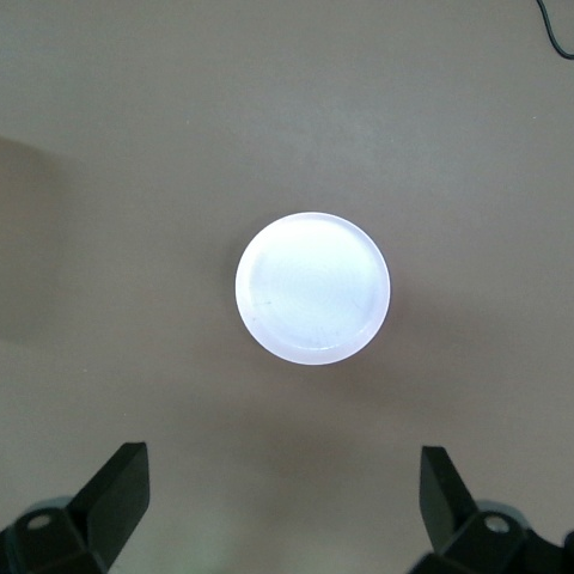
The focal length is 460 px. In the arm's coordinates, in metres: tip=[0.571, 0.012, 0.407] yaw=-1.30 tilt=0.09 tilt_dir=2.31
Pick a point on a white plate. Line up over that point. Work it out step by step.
White plate: pixel (312, 287)
Spot straight below the gripper: (334, 286)
Gap right in the image ~ -0.026 m
Gap up in the image ~ -0.002 m
Image right, in the arm's axes = (cos(yaw), sin(yaw)) = (cos(-1.30), sin(-1.30)) = (0.267, -0.964)
Image up, in the arm's axes = (-sin(yaw), cos(yaw)) = (0.964, 0.267)
Move = gap right * image right + gap up * image up = -0.026 * (0.267, -0.964) + (-0.002) * (0.964, 0.267) = (-0.009, 0.025) m
Goal = tip + move = (0.571, 0.012) + (-0.009, 0.025) = (0.562, 0.037) m
Length of the move = sqrt((-0.009)**2 + 0.025**2) = 0.027 m
Already lined up (within 0.02 m)? 0.027 >= 0.02, so no
